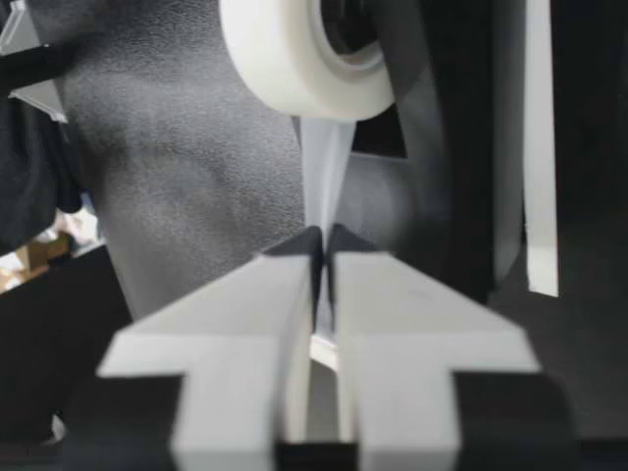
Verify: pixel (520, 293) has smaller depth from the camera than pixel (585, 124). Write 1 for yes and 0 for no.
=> 0
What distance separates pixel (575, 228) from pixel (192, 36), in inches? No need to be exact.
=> 6
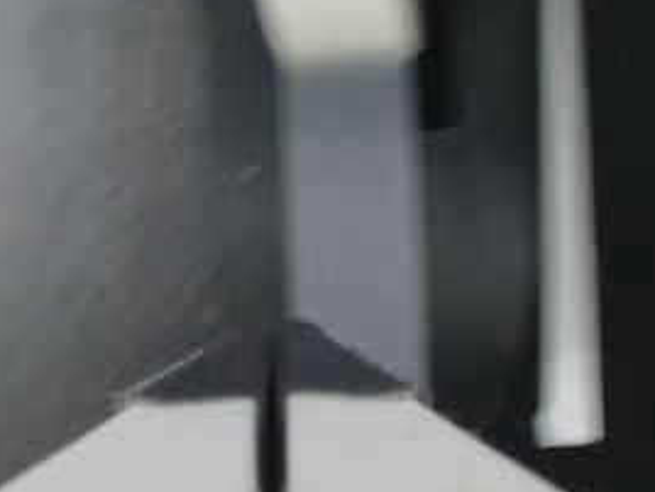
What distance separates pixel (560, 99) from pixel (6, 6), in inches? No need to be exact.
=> 4
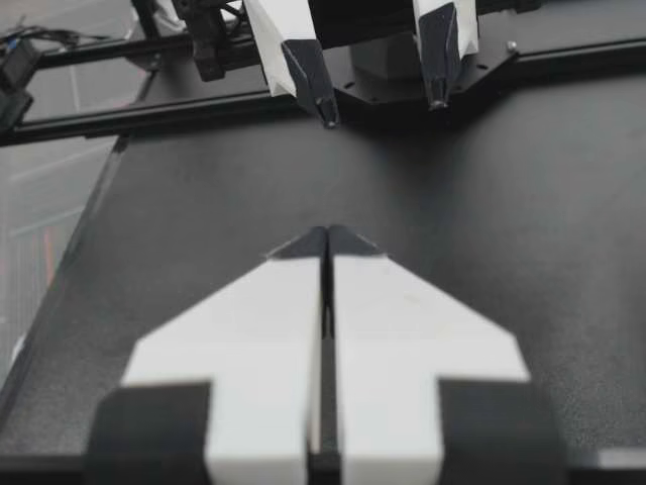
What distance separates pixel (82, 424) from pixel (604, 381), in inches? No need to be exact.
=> 13
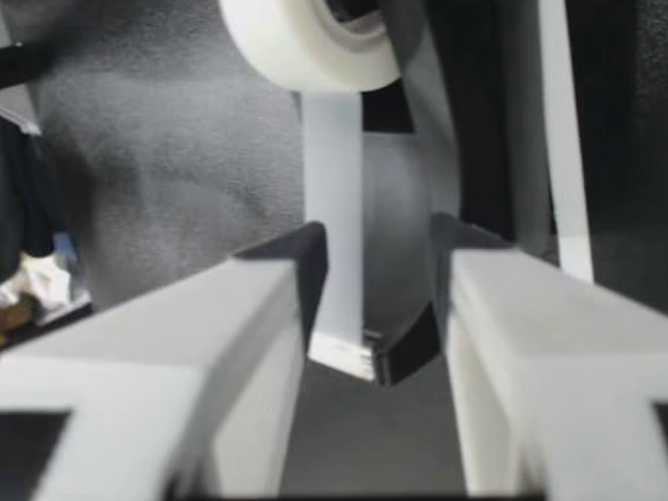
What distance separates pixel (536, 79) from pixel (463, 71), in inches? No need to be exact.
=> 1
